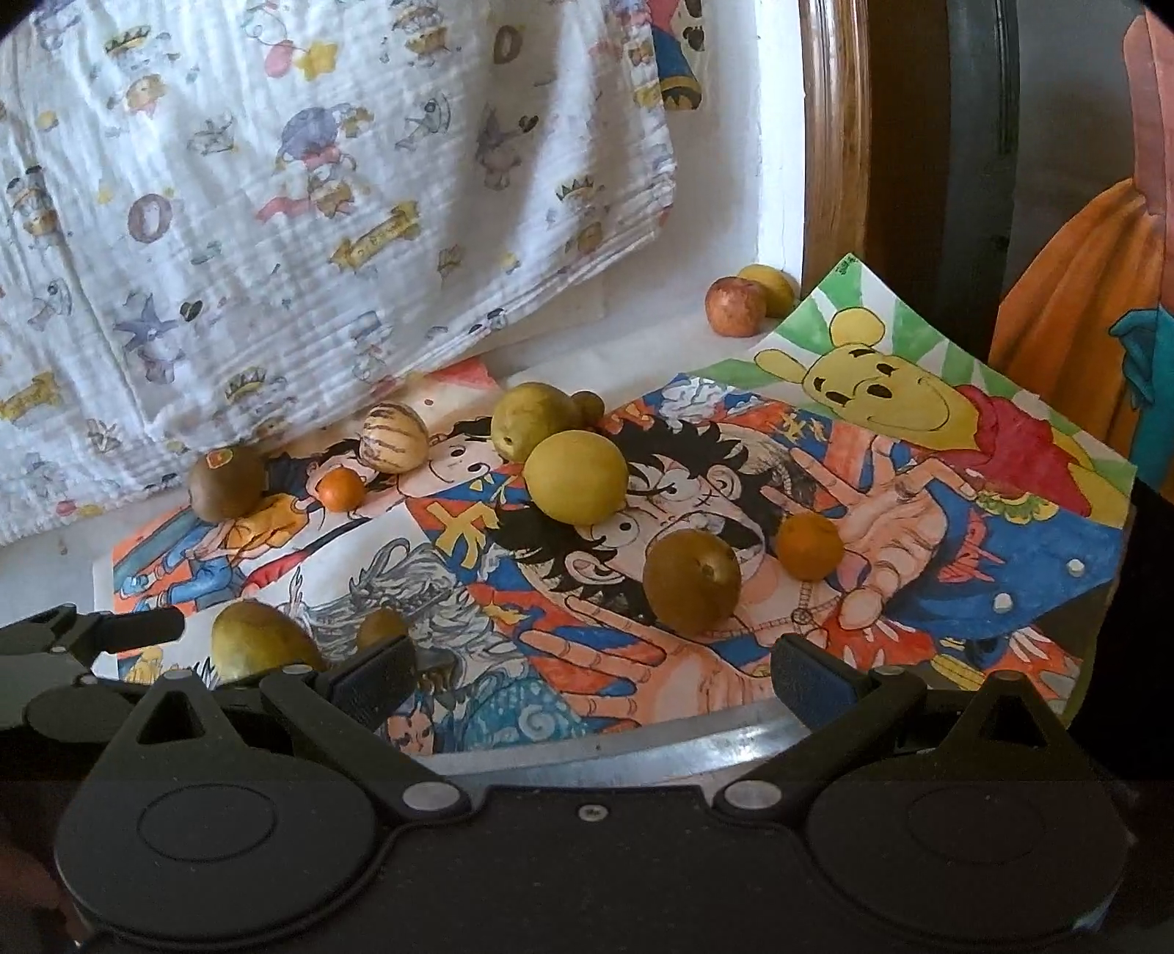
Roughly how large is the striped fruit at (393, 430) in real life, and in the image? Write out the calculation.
Physical size ≈ 5.0 cm
Edges: (393, 403), (393, 473)
Size in pixels = 473 - 403 = 70 px
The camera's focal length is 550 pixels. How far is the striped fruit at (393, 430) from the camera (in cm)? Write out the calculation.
Distance = focal length · physical size / size in pixels = 550 · 5.0 / 70 = 39.3 cm
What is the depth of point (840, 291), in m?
0.497
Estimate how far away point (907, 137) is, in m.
0.424
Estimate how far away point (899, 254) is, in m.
0.514
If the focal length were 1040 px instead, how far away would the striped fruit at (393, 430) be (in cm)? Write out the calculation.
Distance = focal length · physical size / size in pixels = 1040 · 5.0 / 70 = 74.3 cm
